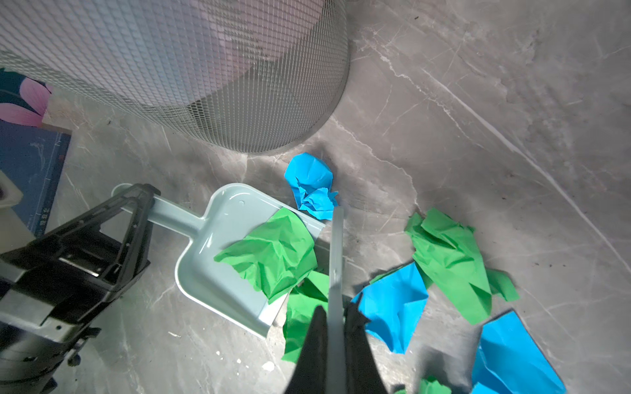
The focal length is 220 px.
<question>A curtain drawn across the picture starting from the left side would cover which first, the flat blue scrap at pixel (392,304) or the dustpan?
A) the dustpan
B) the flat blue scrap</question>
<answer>A</answer>
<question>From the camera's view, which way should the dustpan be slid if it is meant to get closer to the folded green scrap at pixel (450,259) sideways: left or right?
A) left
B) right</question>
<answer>B</answer>
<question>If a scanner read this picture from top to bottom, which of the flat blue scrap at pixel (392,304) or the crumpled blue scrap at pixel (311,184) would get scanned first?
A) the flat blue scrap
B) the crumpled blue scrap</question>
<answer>B</answer>
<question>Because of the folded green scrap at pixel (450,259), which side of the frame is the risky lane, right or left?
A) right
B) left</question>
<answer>A</answer>
